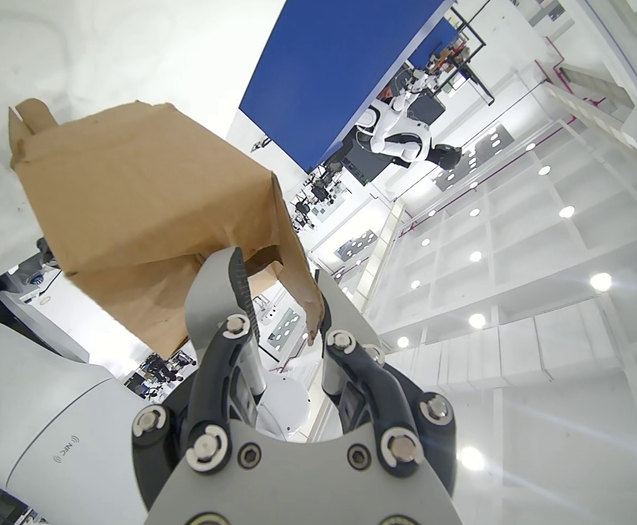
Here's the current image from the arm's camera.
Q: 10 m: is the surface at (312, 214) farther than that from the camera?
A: no
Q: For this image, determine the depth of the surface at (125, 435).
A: 0.35 m
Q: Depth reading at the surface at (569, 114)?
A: 6.43 m
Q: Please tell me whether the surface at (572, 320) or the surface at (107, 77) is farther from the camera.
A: the surface at (572, 320)
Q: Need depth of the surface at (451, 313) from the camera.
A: 5.83 m
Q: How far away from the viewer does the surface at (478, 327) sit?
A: 5.60 m
